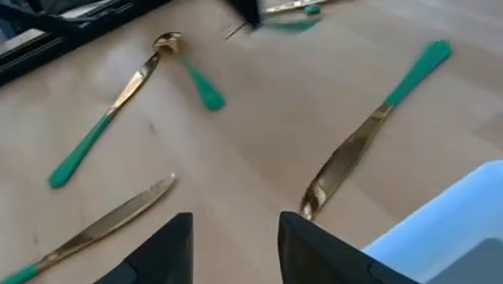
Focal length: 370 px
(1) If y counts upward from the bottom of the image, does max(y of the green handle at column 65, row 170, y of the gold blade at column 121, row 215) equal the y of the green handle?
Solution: yes
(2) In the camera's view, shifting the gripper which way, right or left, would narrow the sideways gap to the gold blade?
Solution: left
